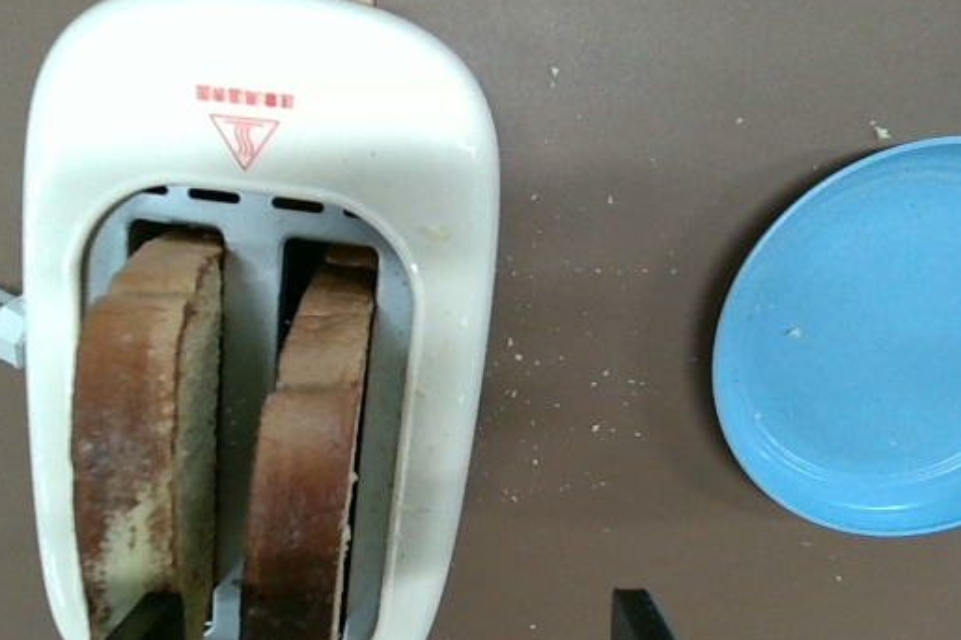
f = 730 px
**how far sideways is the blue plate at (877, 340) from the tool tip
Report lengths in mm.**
224 millimetres right

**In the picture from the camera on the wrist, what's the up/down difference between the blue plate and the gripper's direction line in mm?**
40 millimetres up

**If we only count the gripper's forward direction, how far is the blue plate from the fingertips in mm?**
197 millimetres

